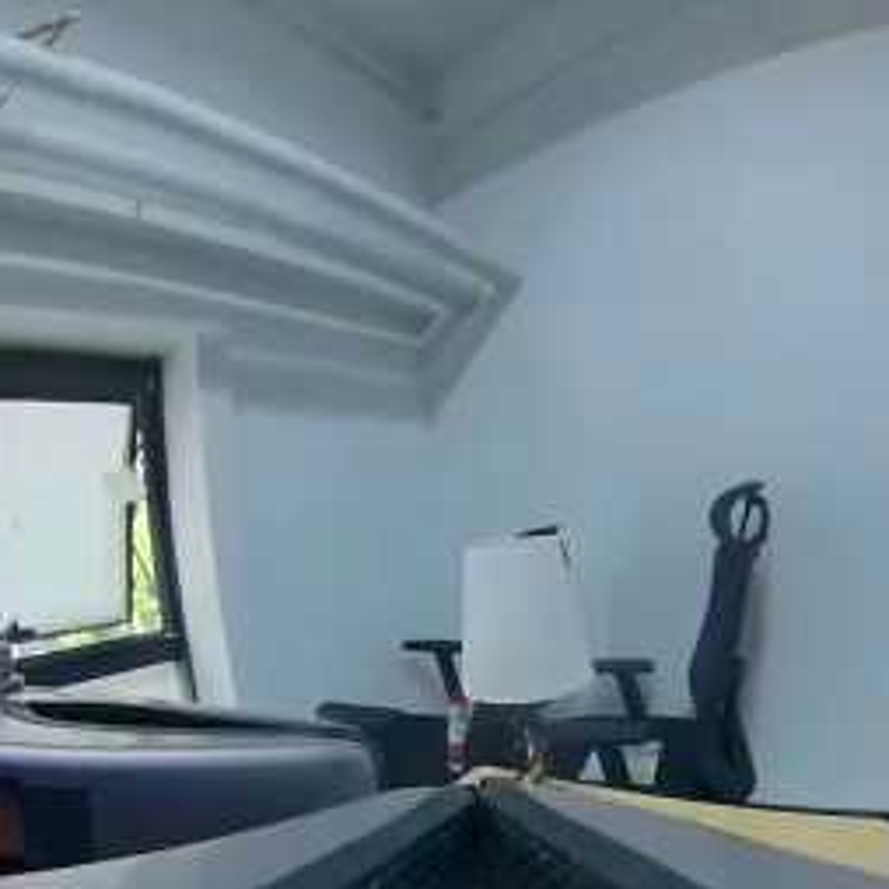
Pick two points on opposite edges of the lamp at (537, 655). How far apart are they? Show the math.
True size ≈ 14.1 cm
Edge pixels: (462, 670), (586, 646)
Size in the image = √((586 - 462)² + (670 - 646)²) = 126 px
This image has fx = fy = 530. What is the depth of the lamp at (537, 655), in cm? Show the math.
Distance = focal length · true size / size in the image = 530 · 14.1 / 126 = 59.3 cm
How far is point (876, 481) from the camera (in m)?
1.215
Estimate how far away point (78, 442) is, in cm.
142.8
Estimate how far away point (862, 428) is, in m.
1.226
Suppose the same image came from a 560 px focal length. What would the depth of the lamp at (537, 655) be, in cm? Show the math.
Distance = focal length · true size / size in the image = 560 · 14.1 / 126 = 62.7 cm
